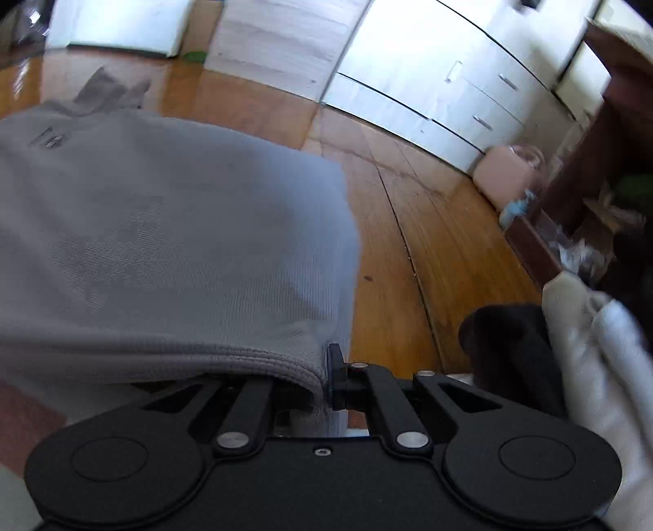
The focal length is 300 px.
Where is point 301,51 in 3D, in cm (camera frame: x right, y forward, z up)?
(-7.0, 89.2, 86.1)

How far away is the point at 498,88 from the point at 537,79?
9.27 inches

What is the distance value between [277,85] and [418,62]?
22.09 inches

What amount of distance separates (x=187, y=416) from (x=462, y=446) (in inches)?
2.45

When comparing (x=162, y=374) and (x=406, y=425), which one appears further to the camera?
(x=162, y=374)

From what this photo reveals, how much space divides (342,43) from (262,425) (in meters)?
1.226

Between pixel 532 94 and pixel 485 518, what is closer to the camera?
pixel 485 518

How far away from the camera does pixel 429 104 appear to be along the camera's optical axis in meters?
1.026

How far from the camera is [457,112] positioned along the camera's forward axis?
3.397 ft

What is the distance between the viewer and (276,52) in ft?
2.921

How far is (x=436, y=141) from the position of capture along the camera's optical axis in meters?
1.140

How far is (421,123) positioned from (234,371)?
1.290 metres

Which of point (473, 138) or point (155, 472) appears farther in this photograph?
point (473, 138)

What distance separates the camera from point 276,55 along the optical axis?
0.900 m

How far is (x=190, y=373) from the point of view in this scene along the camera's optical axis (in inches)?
3.57

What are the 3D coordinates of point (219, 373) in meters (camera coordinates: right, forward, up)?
(-0.032, 0.090, -0.029)

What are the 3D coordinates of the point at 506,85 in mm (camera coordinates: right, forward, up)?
(801, 916, 845)

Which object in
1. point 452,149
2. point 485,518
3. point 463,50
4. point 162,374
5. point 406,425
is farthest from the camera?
point 452,149

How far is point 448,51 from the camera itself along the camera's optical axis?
33.69 inches

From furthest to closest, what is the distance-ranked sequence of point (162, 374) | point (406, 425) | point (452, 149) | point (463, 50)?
point (452, 149) > point (463, 50) > point (162, 374) > point (406, 425)

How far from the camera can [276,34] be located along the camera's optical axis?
83.8cm

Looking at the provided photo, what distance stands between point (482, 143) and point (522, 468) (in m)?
1.445

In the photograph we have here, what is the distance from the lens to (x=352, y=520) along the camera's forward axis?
0.036 metres
